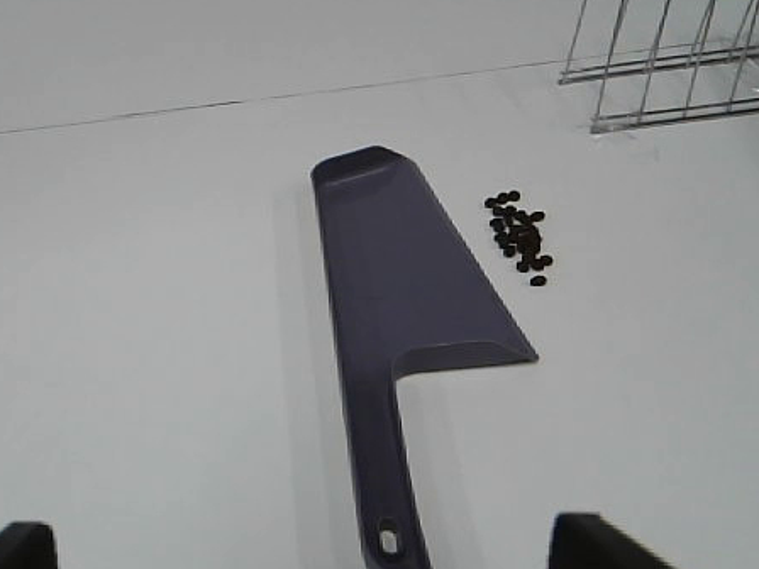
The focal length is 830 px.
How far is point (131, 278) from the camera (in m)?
0.518
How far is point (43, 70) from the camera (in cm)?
68.1
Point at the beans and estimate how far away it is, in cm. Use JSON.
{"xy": [520, 236], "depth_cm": 51.7}
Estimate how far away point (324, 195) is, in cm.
55.5
